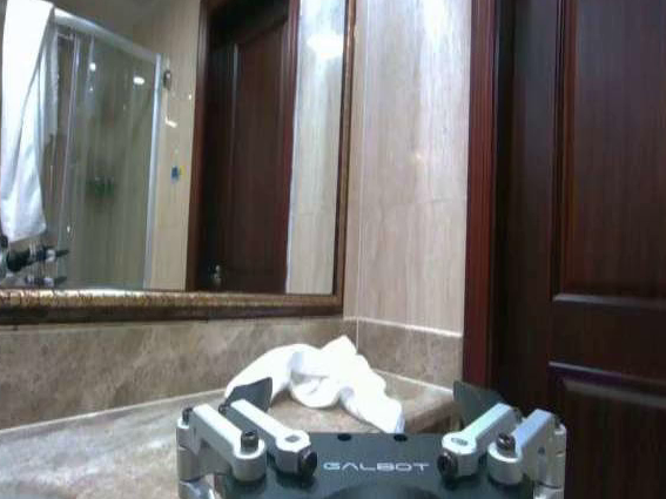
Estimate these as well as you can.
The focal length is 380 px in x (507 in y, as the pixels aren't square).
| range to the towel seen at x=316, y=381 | 904 millimeters |
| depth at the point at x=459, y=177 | 1104 millimeters |
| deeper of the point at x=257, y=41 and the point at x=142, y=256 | the point at x=142, y=256 |
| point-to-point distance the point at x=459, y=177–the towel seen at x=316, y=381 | 596 millimeters |
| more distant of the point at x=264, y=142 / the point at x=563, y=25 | the point at x=264, y=142 |
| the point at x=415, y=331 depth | 1137 millimeters |
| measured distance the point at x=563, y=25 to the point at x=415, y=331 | 757 millimeters |
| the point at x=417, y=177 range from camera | 1194 millimeters |
